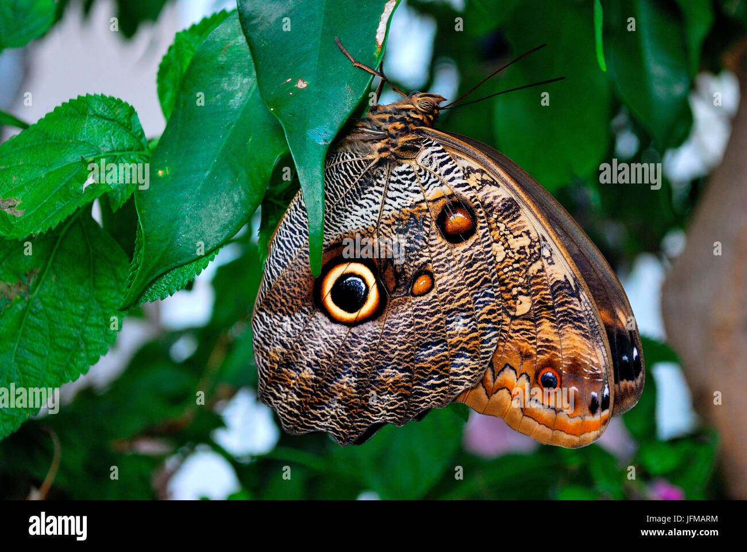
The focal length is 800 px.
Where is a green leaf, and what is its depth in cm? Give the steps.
Location: (204, 167)
Edges: (161, 297), (238, 19)
Apparent size = √((238 - 161)² + (297 - 19)²) = 288 px
Physical size ≈ 5.6 cm
Distance = focal length · physical size / apparent size = 800 · 5.6 / 288 = 15.6 cm
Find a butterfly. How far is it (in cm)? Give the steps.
Location: (440, 292)
Edges: (273, 241), (643, 361)
Apparent size = √((643 - 273)² + (361 - 241)²) = 389 px
Physical size ≈ 8.7 cm
Distance = focal length · physical size / apparent size = 800 · 8.7 / 389 = 17.9 cm
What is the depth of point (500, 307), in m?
0.180
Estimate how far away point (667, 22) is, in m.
0.237
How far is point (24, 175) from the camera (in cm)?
17.0
